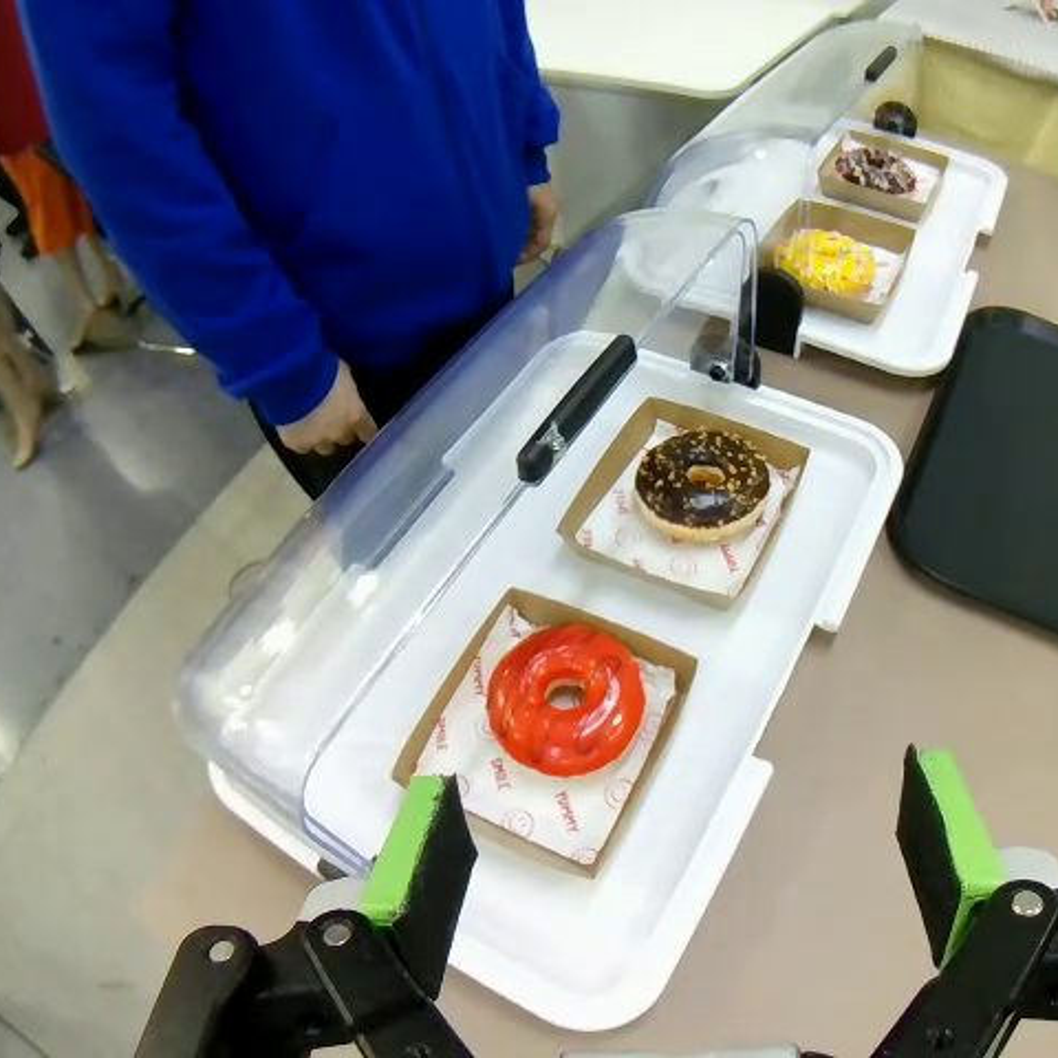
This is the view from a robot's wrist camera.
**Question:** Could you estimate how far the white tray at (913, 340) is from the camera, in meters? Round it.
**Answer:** 0.67

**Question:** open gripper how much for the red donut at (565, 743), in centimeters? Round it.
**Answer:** 9

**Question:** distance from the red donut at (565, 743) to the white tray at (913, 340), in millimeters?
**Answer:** 474

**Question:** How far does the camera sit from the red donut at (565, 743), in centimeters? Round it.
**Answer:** 43

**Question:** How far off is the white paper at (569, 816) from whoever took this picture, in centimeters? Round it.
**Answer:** 44

